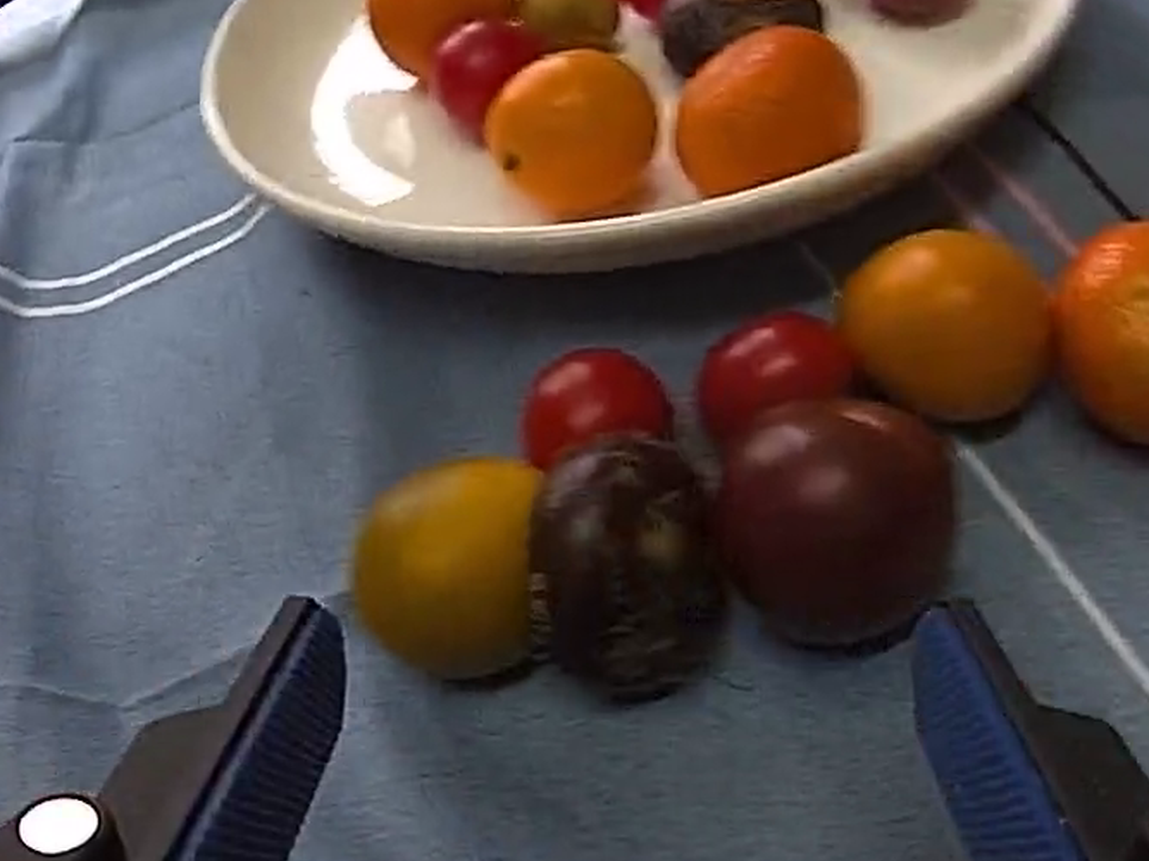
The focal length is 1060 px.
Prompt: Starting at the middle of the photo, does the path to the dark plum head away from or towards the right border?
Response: Towards.

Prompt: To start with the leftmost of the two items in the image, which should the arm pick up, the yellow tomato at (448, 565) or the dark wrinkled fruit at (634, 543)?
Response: The yellow tomato.

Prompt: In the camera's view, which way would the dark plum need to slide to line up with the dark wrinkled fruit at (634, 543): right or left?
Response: Left.

